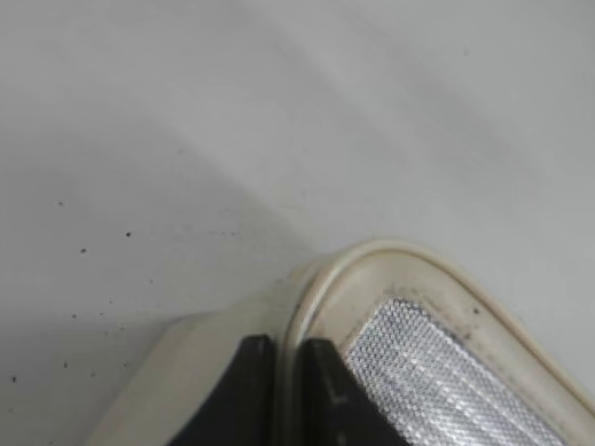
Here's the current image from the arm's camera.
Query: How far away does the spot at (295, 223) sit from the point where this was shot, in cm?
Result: The camera is 18.4 centimetres from the spot at (295, 223).
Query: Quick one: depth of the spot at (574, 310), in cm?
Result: The camera is 20.9 centimetres from the spot at (574, 310).
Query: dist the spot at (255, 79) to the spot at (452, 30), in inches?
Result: Just about 2.9 inches.
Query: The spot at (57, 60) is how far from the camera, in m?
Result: It's roughly 0.164 metres from the lens.
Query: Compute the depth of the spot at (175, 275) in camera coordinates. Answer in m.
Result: Somewhere near 0.170 metres.
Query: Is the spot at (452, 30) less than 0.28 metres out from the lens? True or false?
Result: True
